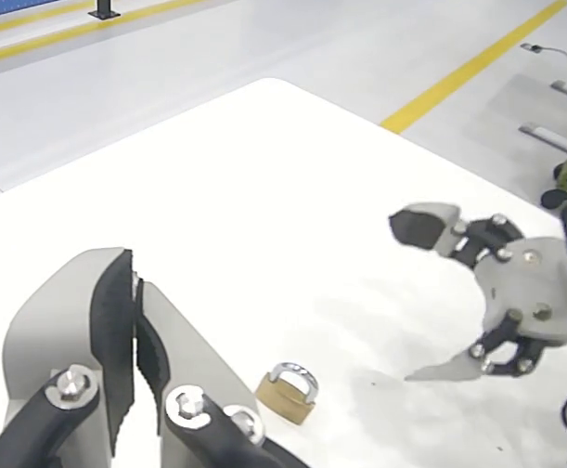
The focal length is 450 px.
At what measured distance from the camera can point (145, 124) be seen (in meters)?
1.763

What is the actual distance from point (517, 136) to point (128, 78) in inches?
72.96

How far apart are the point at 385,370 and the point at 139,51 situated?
2.172 metres

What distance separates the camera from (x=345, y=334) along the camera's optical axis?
0.459 metres

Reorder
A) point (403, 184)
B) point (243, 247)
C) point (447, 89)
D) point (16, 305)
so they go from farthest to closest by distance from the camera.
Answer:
point (447, 89)
point (403, 184)
point (243, 247)
point (16, 305)

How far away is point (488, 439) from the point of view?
0.418m

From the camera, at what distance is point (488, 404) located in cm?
44.7

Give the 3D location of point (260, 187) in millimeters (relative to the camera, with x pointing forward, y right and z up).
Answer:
(599, -30, 60)

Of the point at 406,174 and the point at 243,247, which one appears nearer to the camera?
the point at 243,247

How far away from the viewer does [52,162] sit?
1.456 m

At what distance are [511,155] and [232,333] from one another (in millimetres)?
2222

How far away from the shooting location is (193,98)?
6.521 feet

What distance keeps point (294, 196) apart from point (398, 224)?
0.691 feet

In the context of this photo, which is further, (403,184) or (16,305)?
(403,184)

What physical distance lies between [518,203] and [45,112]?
161.8cm

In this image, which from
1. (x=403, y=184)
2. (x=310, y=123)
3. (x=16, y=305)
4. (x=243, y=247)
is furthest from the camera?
(x=310, y=123)

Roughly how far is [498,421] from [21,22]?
2.595 m

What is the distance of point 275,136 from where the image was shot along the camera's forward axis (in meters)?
0.694

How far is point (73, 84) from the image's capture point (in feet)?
6.037

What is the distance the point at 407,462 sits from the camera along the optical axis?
378mm

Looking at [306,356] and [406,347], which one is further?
[406,347]

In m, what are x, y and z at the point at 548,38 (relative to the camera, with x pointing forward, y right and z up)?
(3.735, 1.793, 1.332)

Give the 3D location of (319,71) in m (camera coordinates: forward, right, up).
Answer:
(2.461, 0.167, 0.805)
